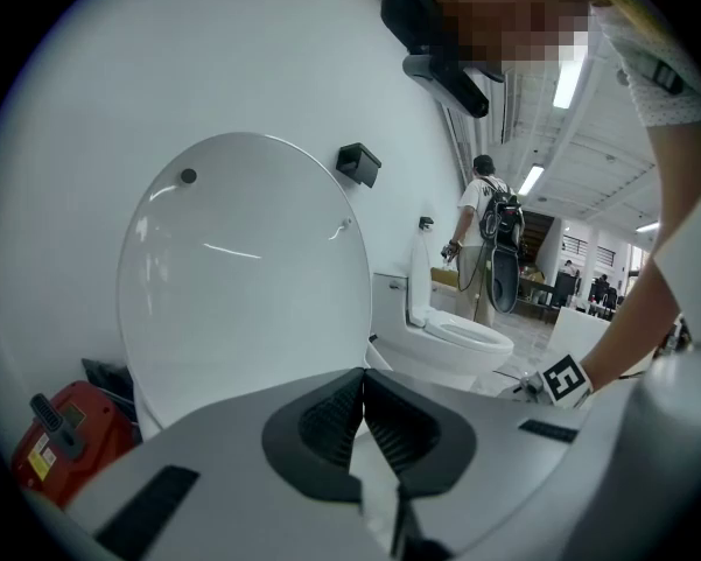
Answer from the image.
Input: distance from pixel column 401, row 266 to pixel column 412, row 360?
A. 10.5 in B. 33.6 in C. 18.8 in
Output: C
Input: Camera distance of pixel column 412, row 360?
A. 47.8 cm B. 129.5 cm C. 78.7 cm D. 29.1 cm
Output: C
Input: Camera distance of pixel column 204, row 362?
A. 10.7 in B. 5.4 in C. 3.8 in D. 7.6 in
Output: B
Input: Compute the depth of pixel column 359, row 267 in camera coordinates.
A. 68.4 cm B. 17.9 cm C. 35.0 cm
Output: C
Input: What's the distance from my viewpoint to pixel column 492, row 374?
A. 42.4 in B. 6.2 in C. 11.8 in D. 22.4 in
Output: A
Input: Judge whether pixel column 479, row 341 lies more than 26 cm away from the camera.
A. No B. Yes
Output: B
